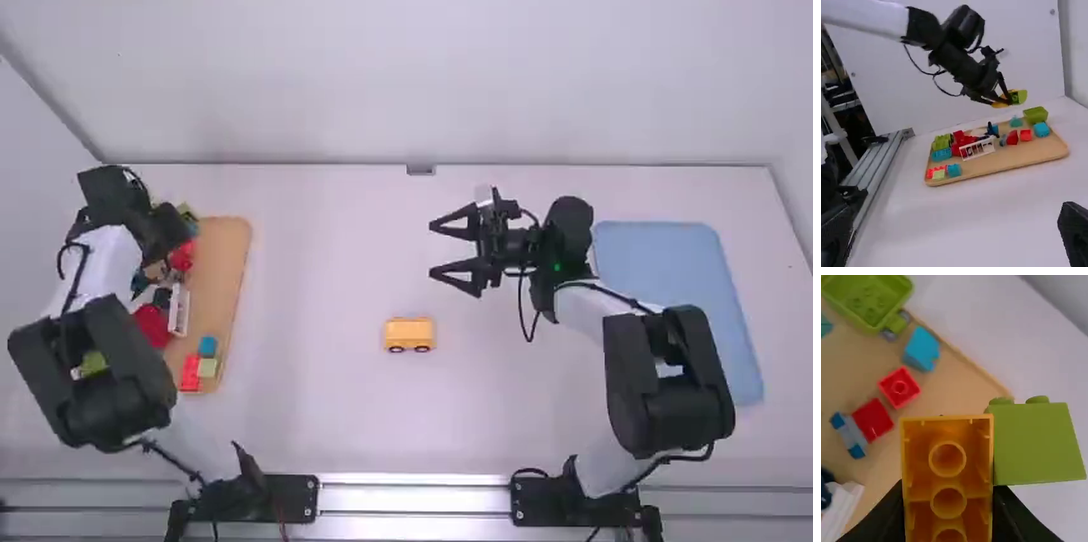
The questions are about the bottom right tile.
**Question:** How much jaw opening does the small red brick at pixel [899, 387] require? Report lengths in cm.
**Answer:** The small red brick at pixel [899, 387]: about 3.2 cm.

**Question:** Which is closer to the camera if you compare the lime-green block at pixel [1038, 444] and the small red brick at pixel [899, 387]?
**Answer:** Looks like the lime-green block.

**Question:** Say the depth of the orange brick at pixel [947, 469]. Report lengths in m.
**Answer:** Looks like 0.078 m.

